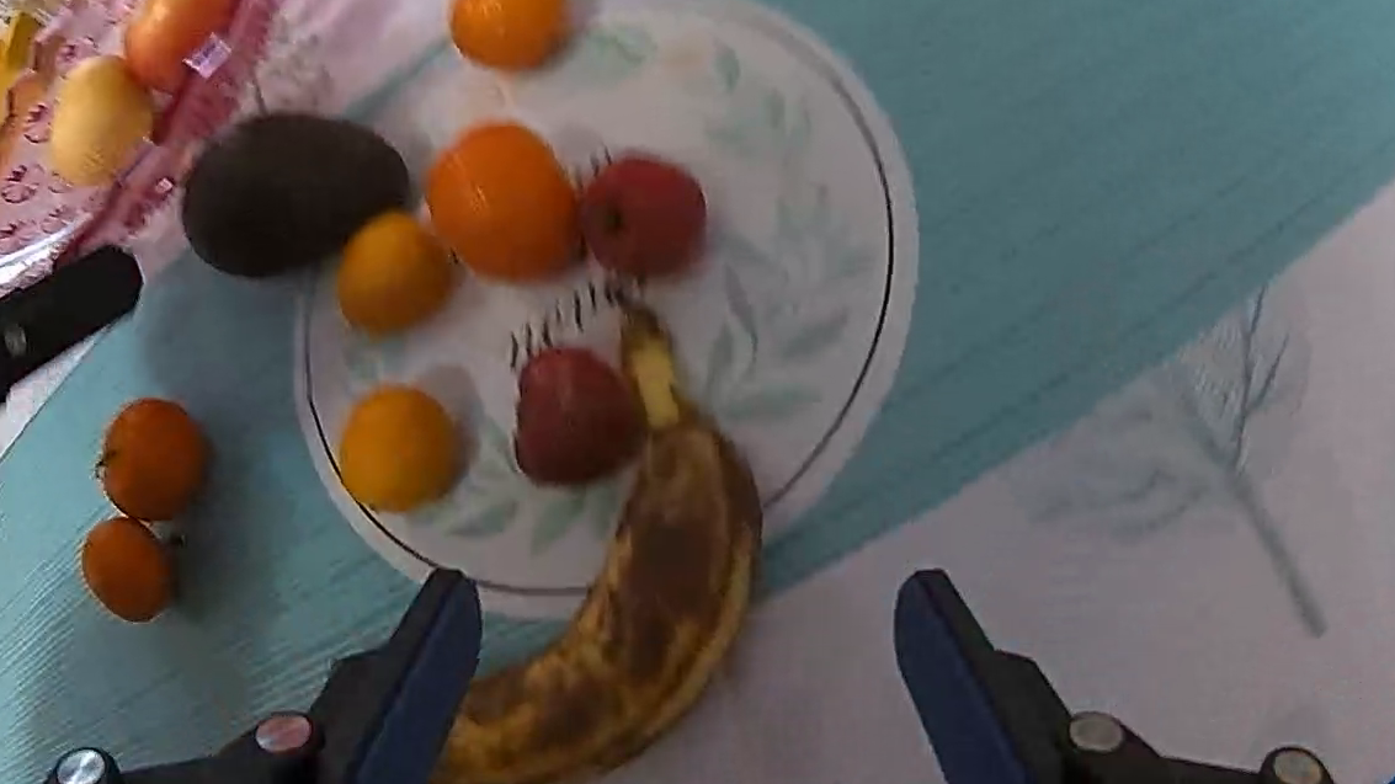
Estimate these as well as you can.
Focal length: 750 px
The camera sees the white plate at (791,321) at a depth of 19.0cm.
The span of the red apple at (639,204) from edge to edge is 3.1cm.
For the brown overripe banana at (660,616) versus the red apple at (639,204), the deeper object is the red apple.
